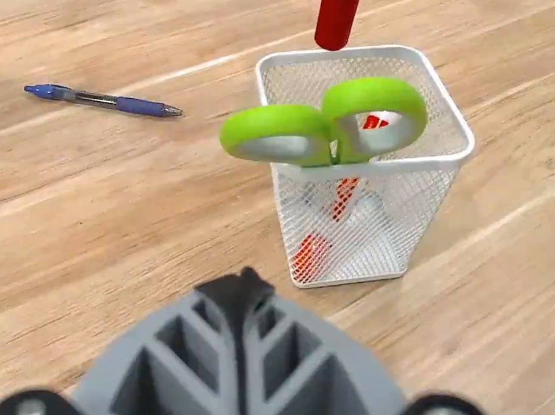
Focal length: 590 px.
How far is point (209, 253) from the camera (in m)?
0.365
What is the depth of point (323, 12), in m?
0.267
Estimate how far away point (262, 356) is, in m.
0.088
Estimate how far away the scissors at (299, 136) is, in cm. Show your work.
Real span ≈ 7.5 cm
Edges: (232, 155), (423, 102)
Span in pixels = √((423 − 232)² + (155 − 102)²) = 198 px
Distance = focal length × real span ÷ span in pixels = 590 × 7.5 ÷ 198 = 22.3 cm
